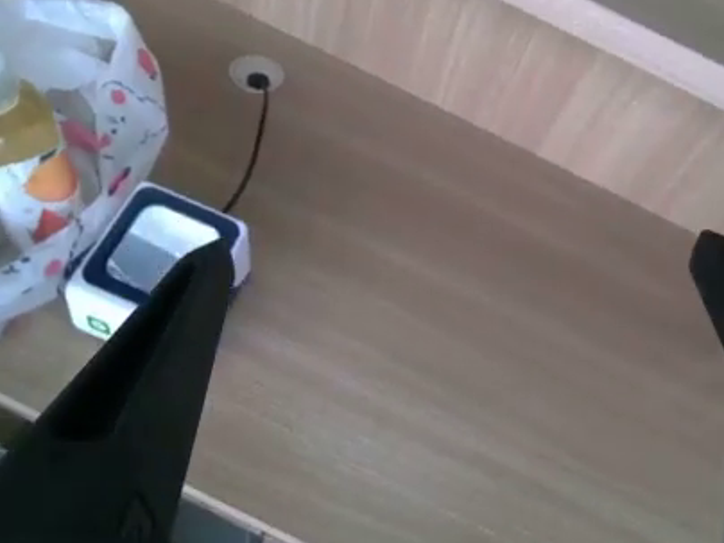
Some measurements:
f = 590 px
sensor-to-point at <515, 212> distance: 0.586 metres
Distance (the point at <504, 477>, the point at <314, 438>): 0.150 metres
nearest pick (the point at <327, 4>, the point at <47, 368>): the point at <47, 368>
the point at <47, 368>–the point at <17, 189> distance: 0.131 metres
distance camera to the point at <504, 477>: 0.442 metres
the point at <17, 189> depth value: 0.406 metres
